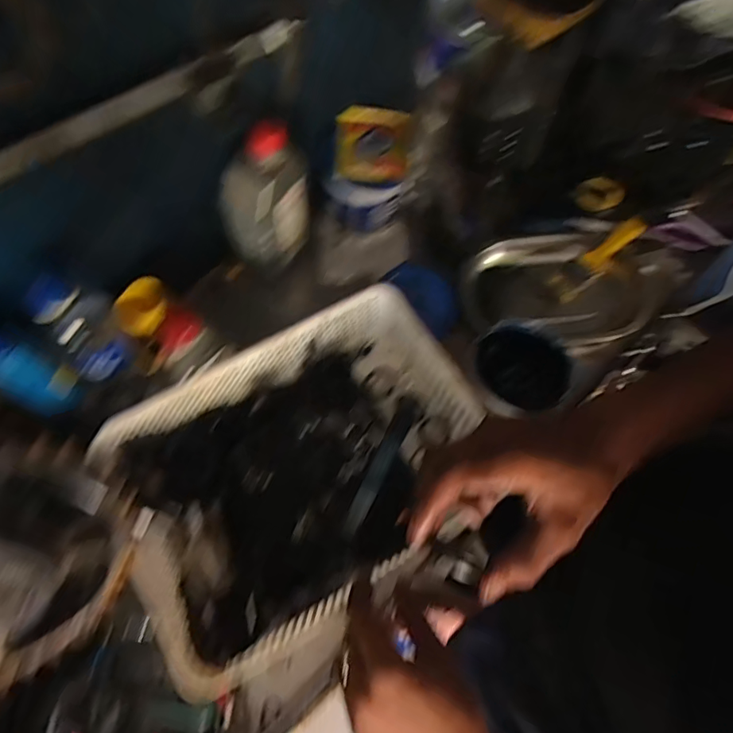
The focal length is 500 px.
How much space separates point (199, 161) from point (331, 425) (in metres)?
0.296

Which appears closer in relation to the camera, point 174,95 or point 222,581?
point 174,95

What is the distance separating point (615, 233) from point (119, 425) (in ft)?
1.981

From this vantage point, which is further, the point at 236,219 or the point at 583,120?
the point at 583,120

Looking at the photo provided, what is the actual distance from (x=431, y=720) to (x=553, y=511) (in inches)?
6.16

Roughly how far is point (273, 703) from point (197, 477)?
218 mm

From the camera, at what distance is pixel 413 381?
563 millimetres

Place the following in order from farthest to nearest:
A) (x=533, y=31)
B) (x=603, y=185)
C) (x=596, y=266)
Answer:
1. (x=603, y=185)
2. (x=596, y=266)
3. (x=533, y=31)

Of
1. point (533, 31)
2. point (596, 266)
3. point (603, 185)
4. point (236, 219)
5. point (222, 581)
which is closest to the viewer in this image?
point (533, 31)

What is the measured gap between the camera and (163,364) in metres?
0.475

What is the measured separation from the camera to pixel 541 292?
0.632 metres

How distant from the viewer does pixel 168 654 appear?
40.2 centimetres

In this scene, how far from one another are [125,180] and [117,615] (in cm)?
41.2

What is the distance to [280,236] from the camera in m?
0.564

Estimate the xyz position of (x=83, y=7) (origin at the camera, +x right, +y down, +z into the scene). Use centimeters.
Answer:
(-19.1, -24.2, 34.0)

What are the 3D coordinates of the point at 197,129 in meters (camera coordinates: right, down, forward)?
(-0.150, -0.210, 0.446)

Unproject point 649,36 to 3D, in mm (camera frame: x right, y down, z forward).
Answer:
(388, -451, 690)

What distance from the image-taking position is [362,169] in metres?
0.581

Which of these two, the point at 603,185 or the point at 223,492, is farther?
the point at 603,185

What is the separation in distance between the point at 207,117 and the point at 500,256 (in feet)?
1.231

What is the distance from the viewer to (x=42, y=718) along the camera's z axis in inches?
15.14

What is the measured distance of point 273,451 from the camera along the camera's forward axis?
528 mm

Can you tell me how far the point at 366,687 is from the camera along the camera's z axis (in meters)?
0.335
